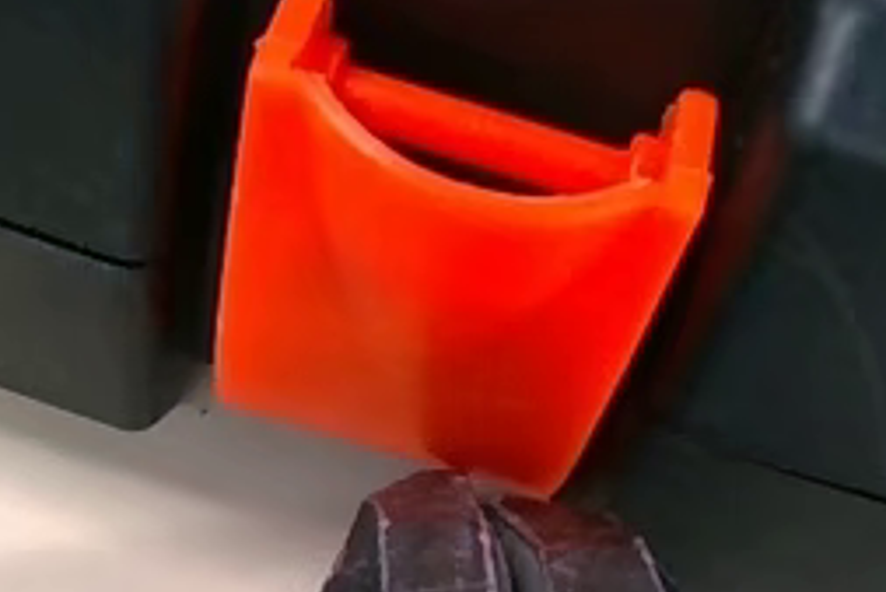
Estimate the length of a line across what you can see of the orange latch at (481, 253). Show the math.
Physical size ≈ 2.5 cm
Edges: (231, 176), (659, 309)
Apparent size = √((659 - 231)² + (309 - 176)²) = 448 px
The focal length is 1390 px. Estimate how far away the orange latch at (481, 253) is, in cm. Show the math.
Depth = focal length × physical size / apparent size = 1390 × 2.5 / 448 = 7.8 cm
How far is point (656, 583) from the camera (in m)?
0.079
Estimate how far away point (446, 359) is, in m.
0.086
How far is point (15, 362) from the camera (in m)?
0.110
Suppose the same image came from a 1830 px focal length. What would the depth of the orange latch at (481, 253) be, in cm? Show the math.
Depth = focal length × physical size / apparent size = 1830 × 2.5 / 448 = 10.2 cm
